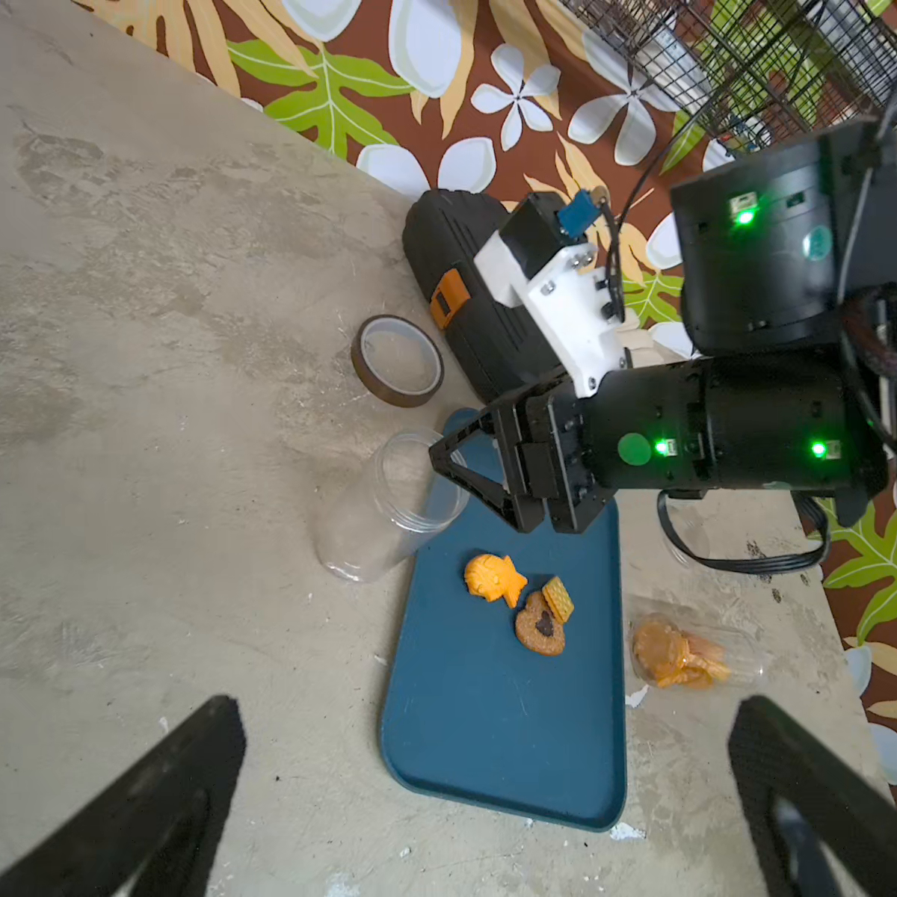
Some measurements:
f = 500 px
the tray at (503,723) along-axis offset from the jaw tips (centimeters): 19
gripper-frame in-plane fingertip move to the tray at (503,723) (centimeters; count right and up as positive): (1, -27)
